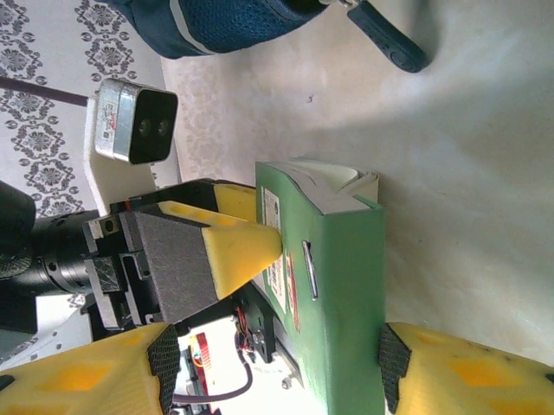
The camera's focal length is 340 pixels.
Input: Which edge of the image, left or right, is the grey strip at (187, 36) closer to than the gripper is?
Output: left
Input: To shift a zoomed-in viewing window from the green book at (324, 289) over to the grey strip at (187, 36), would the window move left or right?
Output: left
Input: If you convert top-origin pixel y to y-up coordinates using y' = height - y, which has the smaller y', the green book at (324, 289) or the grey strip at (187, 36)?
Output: the green book
